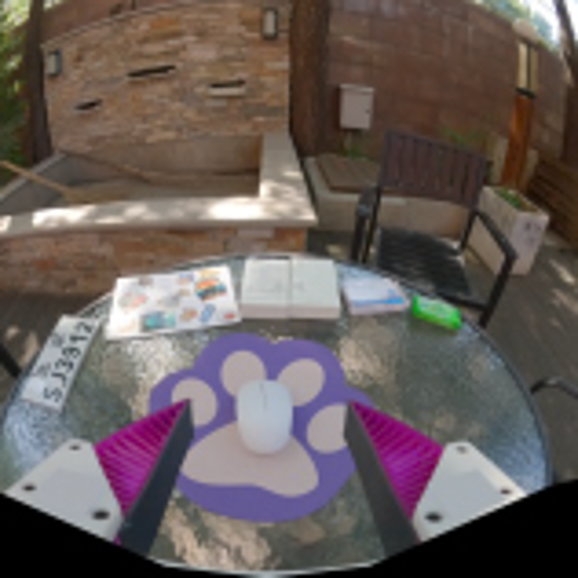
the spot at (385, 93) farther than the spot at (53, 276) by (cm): 132
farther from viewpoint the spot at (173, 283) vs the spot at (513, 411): spot at (173, 283)
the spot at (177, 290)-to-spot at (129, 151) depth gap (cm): 224
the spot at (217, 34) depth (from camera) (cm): 213
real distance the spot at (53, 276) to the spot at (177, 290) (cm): 149
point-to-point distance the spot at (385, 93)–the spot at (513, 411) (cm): 336
